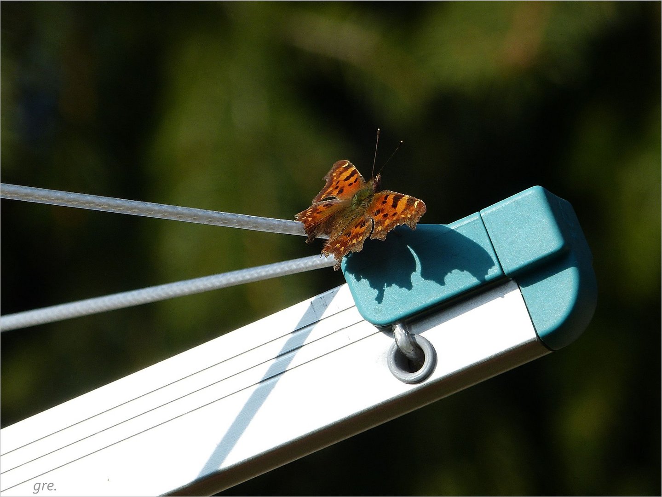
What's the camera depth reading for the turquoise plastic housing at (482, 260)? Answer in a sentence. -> The estimated depth of the turquoise plastic housing at (482, 260) from the camera is 30.8 cm.
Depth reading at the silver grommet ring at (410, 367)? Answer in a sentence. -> The range from the camera to the silver grommet ring at (410, 367) is 31.9 cm.
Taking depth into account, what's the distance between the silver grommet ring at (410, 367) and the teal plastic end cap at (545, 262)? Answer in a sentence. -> The distance from the silver grommet ring at (410, 367) to the teal plastic end cap at (545, 262) is 5.5 cm.
